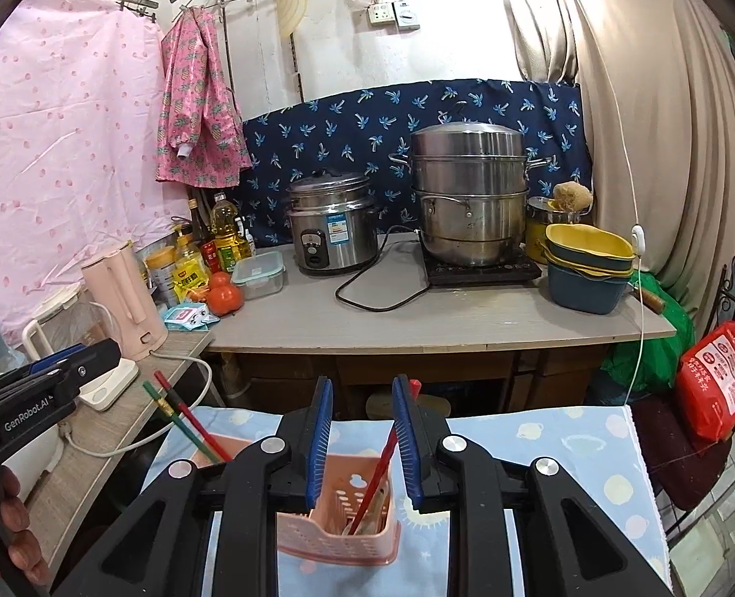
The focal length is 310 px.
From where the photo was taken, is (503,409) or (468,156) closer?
(468,156)

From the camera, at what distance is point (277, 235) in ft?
3.883

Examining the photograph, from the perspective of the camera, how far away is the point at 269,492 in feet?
0.193

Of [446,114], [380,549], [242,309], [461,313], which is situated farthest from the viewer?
[446,114]

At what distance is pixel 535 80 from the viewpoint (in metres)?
0.758

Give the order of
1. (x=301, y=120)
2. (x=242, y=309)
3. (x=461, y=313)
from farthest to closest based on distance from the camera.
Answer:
(x=301, y=120) > (x=242, y=309) > (x=461, y=313)

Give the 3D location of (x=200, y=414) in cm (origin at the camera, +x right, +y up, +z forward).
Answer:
(-30.1, -20.6, 46.9)

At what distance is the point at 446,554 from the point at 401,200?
99.9cm

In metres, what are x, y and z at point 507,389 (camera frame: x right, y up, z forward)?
(0.377, -0.242, 0.744)

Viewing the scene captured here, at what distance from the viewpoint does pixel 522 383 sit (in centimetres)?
71.5

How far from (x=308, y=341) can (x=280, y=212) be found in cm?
70.2

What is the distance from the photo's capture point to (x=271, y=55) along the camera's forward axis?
0.868 metres

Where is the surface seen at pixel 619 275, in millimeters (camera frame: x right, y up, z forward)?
(498, 52, 458)

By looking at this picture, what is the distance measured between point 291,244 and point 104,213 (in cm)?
73.7

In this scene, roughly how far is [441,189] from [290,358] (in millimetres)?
536

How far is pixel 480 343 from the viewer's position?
1.705 feet

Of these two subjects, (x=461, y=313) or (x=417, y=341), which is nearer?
(x=417, y=341)

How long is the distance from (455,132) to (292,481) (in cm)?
64.6

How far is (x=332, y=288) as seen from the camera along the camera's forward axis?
0.788 m

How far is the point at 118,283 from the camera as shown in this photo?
18.07 inches

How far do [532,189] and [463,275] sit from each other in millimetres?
455

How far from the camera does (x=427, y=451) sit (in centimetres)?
7.2

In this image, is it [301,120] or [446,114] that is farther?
[301,120]
